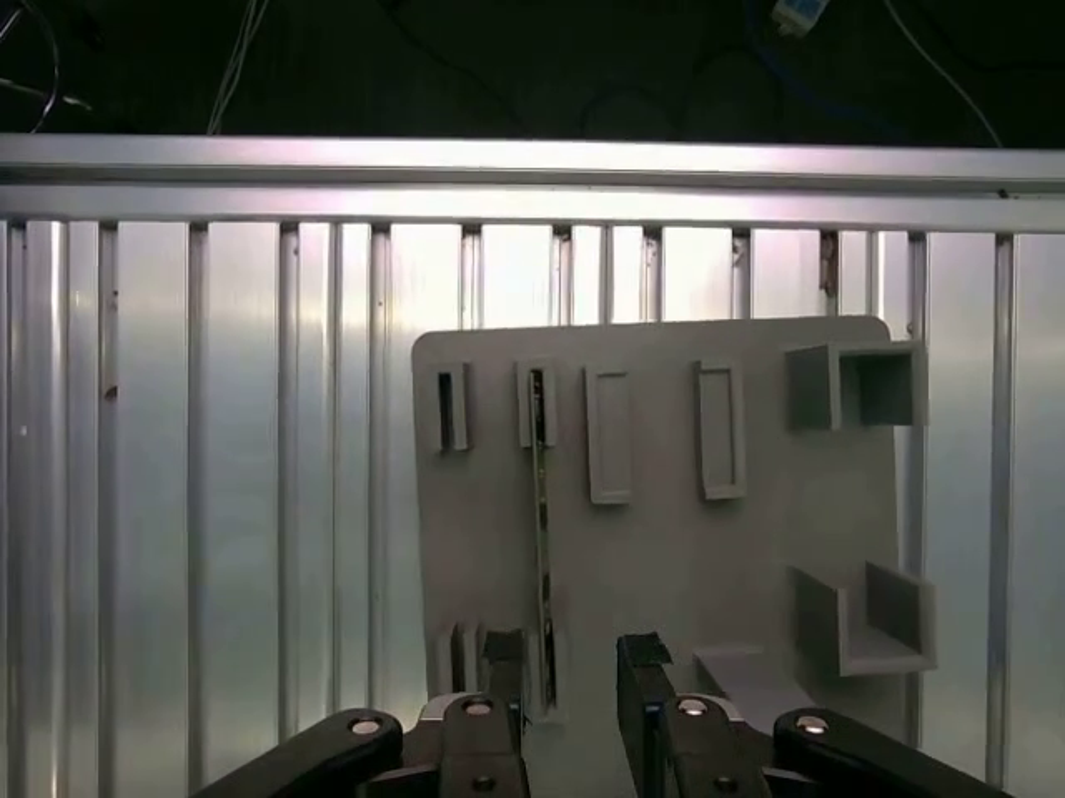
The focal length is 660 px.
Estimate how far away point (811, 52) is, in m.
1.118
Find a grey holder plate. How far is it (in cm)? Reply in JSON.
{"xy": [693, 497], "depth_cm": 28.3}
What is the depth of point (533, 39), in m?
1.104
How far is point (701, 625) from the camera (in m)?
0.284
